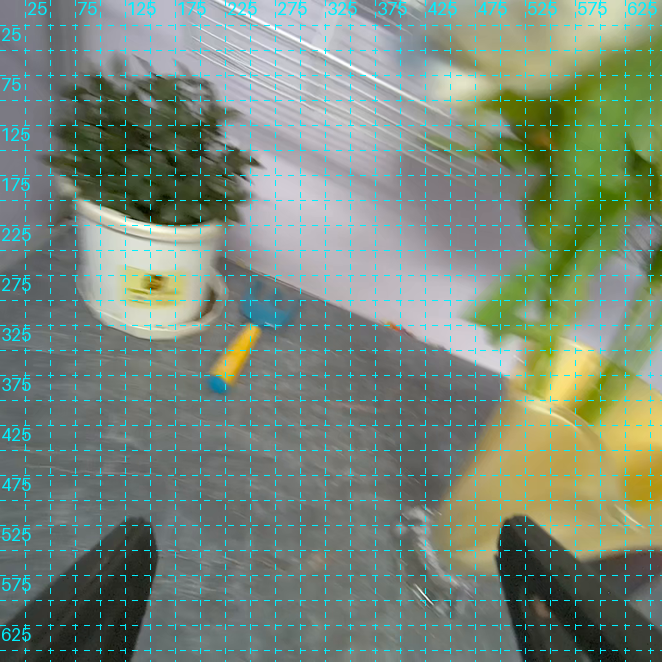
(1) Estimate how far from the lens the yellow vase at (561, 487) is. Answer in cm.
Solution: The estimated depth of the yellow vase at (561, 487) from the camera is 22.2 cm.
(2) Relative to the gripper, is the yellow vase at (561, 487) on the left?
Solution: No
